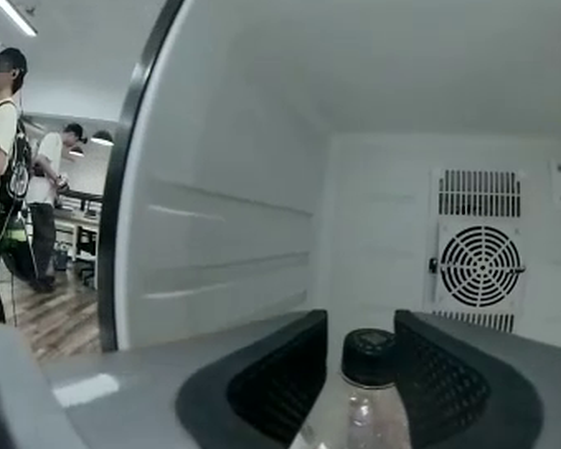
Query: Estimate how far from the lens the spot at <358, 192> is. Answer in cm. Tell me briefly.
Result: The distance from the camera to the spot at <358, 192> is 26.3 cm.
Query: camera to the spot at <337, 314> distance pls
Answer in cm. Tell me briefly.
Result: The depth of the spot at <337, 314> is 27.5 cm.
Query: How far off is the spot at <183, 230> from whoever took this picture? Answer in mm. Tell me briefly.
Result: The depth of the spot at <183, 230> is 136 mm.
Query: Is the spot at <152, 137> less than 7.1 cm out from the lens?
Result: no
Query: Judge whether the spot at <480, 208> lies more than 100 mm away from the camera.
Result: yes
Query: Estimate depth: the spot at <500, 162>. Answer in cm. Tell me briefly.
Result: The z-distance from the camera to the spot at <500, 162> is 18.2 cm.
